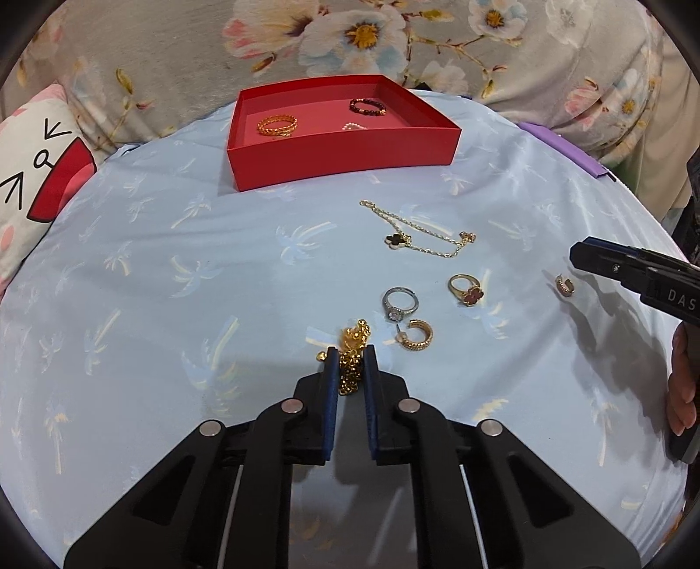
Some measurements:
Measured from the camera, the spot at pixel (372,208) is 213mm away.
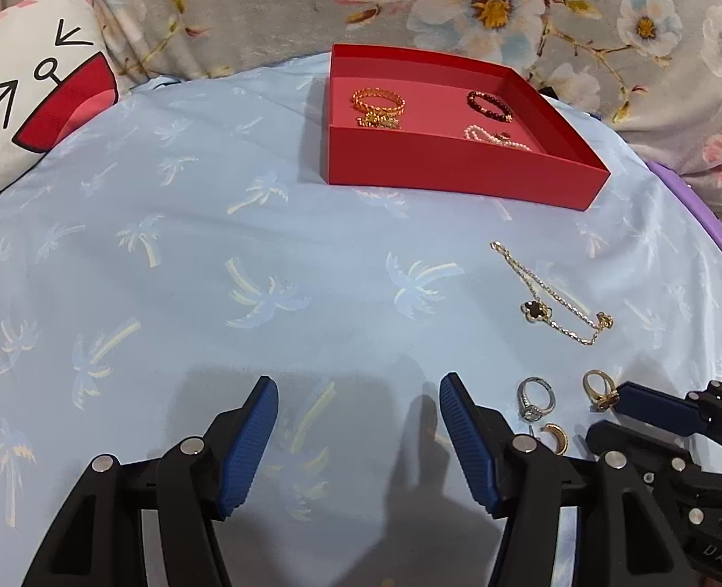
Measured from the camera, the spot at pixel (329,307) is 157mm away.
